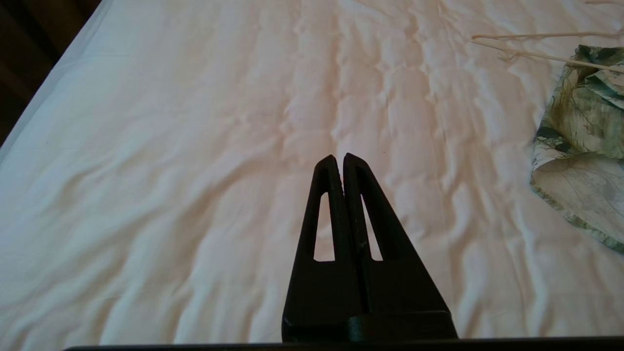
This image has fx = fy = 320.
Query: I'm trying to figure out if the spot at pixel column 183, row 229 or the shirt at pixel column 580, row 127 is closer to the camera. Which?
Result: spot at pixel column 183, row 229
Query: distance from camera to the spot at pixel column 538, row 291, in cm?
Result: 29.0
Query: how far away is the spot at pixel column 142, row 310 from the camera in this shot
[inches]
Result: 11.0
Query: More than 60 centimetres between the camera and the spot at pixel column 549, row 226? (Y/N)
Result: N.
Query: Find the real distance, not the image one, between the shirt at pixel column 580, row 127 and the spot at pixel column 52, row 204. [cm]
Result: 61.5
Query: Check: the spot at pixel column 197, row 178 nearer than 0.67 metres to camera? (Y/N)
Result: Y.
